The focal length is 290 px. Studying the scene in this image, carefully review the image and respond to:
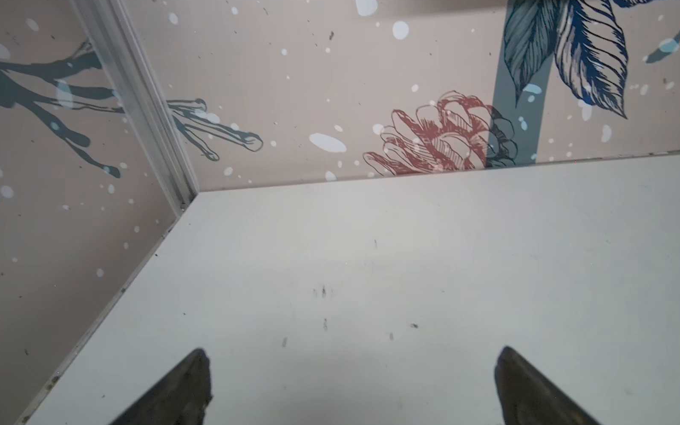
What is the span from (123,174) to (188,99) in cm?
14.3

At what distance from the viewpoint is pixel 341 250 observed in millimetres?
360

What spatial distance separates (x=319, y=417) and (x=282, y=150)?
1.262ft

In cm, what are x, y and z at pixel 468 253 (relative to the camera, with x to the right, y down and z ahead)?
(15.1, 4.4, 33.3)

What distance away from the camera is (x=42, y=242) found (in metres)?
0.325

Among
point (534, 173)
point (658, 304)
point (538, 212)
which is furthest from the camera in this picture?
point (534, 173)

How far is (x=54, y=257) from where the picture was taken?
337mm

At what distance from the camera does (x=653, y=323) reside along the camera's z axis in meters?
0.246

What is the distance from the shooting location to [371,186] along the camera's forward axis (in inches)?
18.25

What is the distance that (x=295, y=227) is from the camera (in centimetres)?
40.3

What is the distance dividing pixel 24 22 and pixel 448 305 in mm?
524

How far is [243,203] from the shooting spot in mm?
465

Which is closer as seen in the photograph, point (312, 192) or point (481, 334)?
point (481, 334)

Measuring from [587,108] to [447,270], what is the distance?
0.392m

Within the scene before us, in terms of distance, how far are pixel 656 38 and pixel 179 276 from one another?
0.737 metres

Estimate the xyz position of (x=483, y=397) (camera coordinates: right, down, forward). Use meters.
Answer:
(0.110, 0.131, 0.222)

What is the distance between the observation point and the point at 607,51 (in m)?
0.410

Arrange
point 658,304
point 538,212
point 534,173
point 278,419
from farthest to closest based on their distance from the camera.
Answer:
point 534,173, point 538,212, point 658,304, point 278,419

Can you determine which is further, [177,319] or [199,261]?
[199,261]

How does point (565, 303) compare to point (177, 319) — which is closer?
point (565, 303)

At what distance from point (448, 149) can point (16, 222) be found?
0.565 m

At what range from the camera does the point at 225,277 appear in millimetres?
347

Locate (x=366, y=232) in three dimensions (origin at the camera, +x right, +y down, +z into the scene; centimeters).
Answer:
(3.6, 2.3, 38.0)
